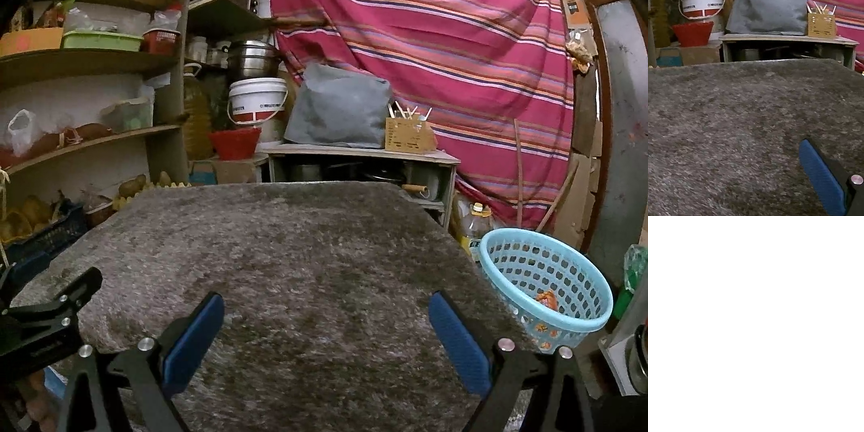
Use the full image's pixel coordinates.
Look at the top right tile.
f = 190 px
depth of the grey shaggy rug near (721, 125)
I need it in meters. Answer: 0.29
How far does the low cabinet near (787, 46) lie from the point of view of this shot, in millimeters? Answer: 1062
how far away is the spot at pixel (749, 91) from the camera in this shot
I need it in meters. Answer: 0.41
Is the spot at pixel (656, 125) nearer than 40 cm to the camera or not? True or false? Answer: True.
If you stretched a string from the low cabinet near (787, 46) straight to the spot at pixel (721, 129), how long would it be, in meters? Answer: 0.91
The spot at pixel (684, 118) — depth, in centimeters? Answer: 30
